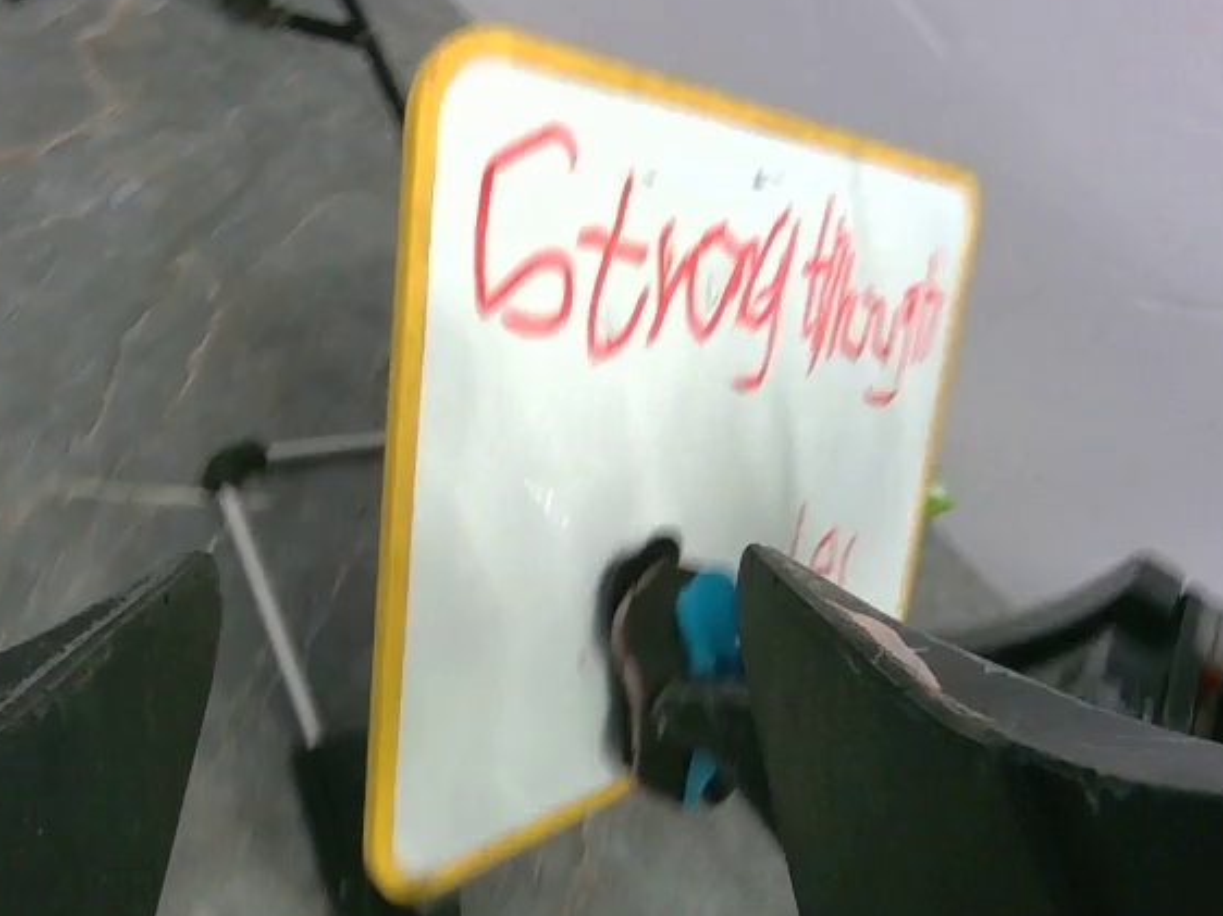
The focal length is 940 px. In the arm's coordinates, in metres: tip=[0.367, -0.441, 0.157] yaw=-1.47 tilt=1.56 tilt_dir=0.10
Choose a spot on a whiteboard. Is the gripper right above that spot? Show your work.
Whiteboard: at (680, 283)
Going straight down, the gripper lands at: (195, 822)
Gap right in the picture ≈ 0.073 m
Gap up in the picture ≈ 0.124 m
Picture right, in the arm's axes = (cos(yaw), sin(yaw)) = (cos(-1.47), sin(-1.47)) = (0.101, -0.995)
Picture up, in the arm's axes = (-sin(yaw), cos(yaw)) = (0.995, 0.101)
Move = gap right × picture right + gap up × picture up = 0.073 × (0.101, -0.995) + 0.124 × (0.995, 0.101) = (0.131, -0.060) m
New position = tip + move = (0.367, -0.441) + (0.131, -0.060) = (0.498, -0.501) m
Length of the move = √(0.131² + (-0.060)²) = 0.144 m
Lined up (within 0.02 m)? 0.144 ≥ 0.02, so no
